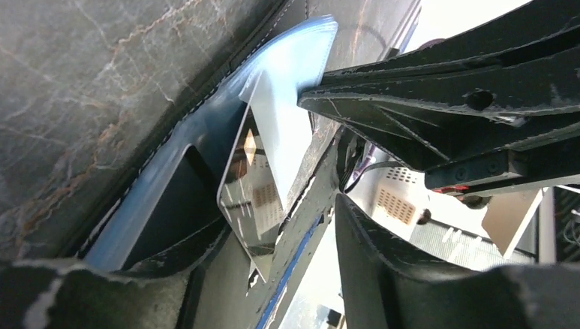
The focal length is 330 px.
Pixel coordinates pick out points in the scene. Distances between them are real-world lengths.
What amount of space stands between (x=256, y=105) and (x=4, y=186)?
76mm

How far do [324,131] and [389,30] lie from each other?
0.195 meters

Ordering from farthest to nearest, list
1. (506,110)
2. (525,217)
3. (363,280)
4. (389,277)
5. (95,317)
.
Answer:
1. (525,217)
2. (506,110)
3. (363,280)
4. (389,277)
5. (95,317)

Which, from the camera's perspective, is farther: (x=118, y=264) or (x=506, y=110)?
(x=506, y=110)

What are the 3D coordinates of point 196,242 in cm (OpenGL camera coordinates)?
(-2.6, -2.2, -9.2)

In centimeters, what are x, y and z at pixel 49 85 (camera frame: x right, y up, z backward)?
(-4.7, 1.6, -6.4)

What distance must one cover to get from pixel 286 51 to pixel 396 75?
5.1cm

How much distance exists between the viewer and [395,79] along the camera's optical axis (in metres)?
0.140

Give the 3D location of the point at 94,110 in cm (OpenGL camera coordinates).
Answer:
(-4.5, 1.2, -7.4)

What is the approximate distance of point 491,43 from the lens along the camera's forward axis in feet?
0.401

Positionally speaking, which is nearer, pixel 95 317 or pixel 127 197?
pixel 95 317

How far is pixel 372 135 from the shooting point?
0.172 metres

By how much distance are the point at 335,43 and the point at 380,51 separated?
0.166m

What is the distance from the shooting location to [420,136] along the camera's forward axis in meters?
0.154

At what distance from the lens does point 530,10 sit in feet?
0.383

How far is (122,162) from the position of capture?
8.6 centimetres

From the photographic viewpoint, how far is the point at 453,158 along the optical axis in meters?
0.153

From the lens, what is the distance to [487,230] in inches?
40.85

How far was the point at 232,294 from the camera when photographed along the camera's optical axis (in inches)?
4.15

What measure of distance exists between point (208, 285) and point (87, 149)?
4.2 cm

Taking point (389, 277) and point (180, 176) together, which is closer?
point (389, 277)

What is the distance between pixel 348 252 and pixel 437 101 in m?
0.069

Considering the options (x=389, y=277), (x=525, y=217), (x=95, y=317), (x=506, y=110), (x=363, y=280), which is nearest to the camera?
(x=95, y=317)
